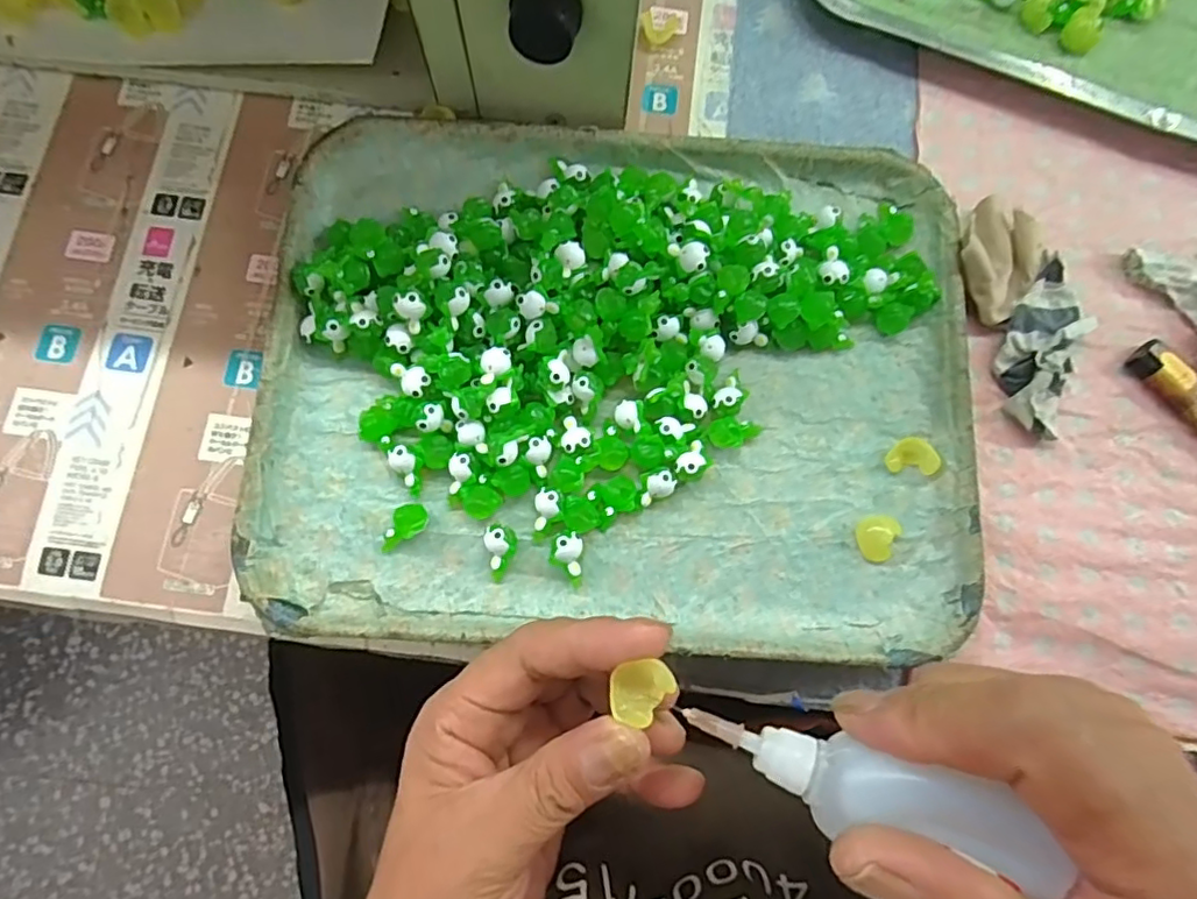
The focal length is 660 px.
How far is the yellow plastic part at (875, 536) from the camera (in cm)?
31.7
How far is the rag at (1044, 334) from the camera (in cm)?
33.9
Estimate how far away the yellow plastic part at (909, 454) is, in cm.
32.4
